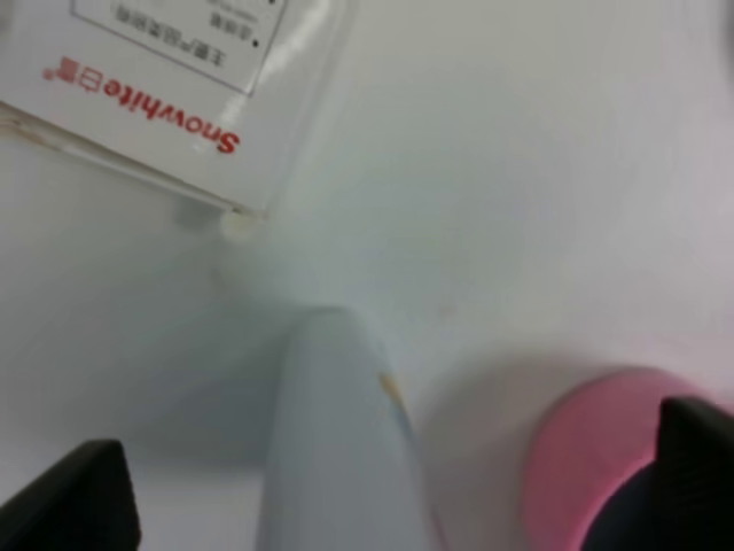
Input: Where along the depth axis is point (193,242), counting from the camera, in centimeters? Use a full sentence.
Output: From the lens, point (193,242) is about 22.3 centimeters away.
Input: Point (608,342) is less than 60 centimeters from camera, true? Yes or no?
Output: yes
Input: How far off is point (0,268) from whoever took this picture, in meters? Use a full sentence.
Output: In camera coordinates, point (0,268) has a depth of 0.221 meters.
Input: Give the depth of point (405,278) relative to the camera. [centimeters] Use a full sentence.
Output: Seen from the camera, point (405,278) lies at a depth of 23.0 centimeters.
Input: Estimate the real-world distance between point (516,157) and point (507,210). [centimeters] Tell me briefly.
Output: Straight-line distance, point (516,157) to point (507,210): 1.7 centimeters.
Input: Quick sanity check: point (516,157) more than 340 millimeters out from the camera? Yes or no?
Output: no
